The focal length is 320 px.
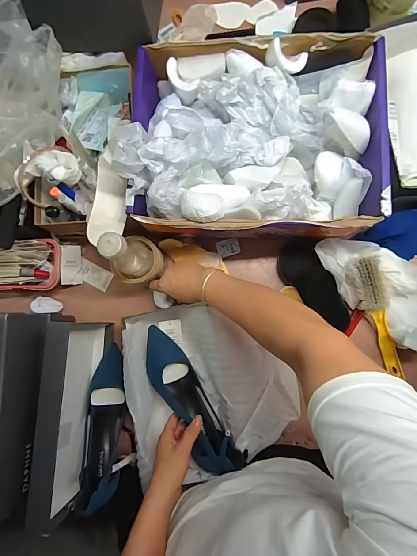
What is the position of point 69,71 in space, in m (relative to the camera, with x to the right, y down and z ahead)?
(-0.256, -0.380, 0.580)

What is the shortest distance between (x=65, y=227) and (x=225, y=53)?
43.4cm

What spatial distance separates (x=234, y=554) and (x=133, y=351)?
350mm

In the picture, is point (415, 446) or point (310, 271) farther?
point (310, 271)

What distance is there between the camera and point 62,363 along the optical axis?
0.480 meters

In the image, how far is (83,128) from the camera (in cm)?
63.7

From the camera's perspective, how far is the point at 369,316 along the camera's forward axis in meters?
0.578

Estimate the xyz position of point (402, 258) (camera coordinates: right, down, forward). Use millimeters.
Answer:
(347, -34, 564)

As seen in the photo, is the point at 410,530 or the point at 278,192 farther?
the point at 278,192

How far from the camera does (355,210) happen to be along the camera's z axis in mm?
537

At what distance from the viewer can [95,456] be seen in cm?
55.2

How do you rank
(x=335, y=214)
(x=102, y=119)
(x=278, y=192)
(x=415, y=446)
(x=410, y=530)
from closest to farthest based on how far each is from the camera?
(x=410, y=530) → (x=415, y=446) → (x=278, y=192) → (x=335, y=214) → (x=102, y=119)

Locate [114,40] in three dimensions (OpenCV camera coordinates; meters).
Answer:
(-0.175, -0.443, 0.588)

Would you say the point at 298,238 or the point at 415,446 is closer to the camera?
the point at 415,446

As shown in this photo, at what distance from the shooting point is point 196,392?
578mm

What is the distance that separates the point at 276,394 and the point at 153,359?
0.220m

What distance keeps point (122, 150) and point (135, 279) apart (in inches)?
8.52

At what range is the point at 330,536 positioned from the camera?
0.698ft

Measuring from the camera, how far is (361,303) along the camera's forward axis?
561mm

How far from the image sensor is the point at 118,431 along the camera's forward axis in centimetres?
58.0

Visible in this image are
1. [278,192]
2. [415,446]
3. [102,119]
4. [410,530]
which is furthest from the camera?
[102,119]

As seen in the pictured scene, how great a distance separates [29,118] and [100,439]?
0.564m

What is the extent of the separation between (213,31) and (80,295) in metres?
0.637
